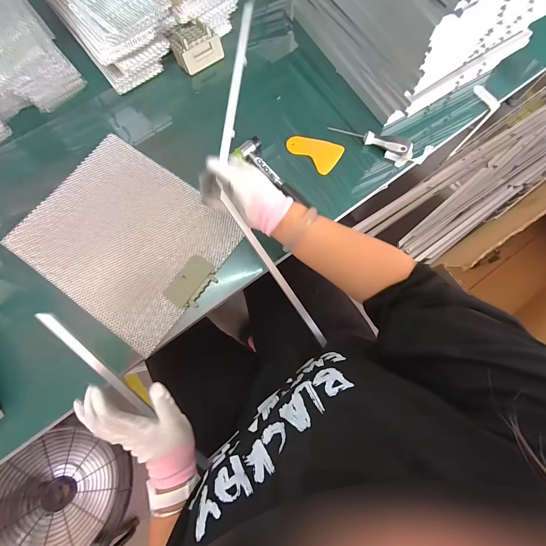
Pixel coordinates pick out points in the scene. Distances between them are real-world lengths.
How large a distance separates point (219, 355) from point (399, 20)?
2.345 ft

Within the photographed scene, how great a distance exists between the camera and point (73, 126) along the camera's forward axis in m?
0.620

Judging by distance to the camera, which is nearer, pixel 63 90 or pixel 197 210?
pixel 197 210

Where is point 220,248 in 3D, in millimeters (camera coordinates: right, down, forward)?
(-91, -43, 495)

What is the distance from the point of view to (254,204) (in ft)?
1.293

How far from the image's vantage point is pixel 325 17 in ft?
1.765

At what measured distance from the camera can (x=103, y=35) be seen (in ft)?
1.602

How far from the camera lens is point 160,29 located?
562mm

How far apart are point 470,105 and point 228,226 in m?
0.581

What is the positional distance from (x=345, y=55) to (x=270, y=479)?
69.0 centimetres

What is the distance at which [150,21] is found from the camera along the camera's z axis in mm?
511

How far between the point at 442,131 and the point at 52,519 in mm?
1399

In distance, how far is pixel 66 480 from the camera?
80.3 centimetres

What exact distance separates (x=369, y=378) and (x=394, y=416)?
0.150 ft

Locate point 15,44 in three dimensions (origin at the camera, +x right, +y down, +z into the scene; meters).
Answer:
(-0.370, -0.328, 0.407)

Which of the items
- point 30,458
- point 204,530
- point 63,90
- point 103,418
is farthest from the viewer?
point 30,458

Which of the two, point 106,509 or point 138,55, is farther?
point 106,509

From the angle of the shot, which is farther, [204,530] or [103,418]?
[103,418]

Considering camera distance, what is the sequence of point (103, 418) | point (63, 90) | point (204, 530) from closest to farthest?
point (204, 530) → point (103, 418) → point (63, 90)

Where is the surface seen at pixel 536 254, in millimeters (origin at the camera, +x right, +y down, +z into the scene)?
(839, -59, 904)

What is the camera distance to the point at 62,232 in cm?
49.8

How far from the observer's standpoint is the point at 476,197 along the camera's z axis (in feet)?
2.368

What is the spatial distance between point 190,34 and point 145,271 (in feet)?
1.529
